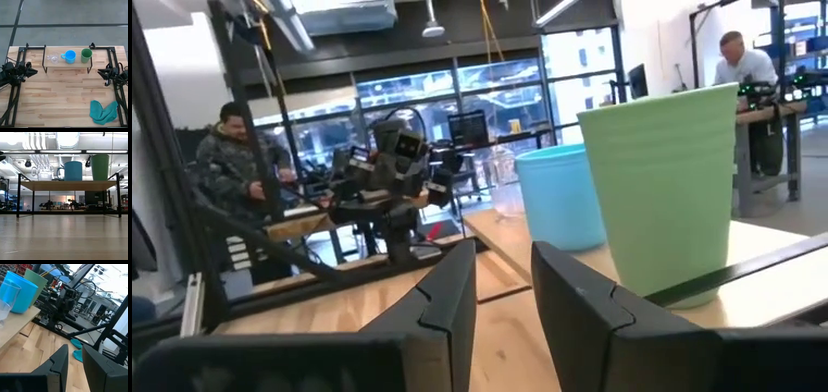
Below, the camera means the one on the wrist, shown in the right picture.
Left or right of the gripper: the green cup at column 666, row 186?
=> Right.
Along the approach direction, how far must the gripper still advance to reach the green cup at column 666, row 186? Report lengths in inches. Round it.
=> 3in.
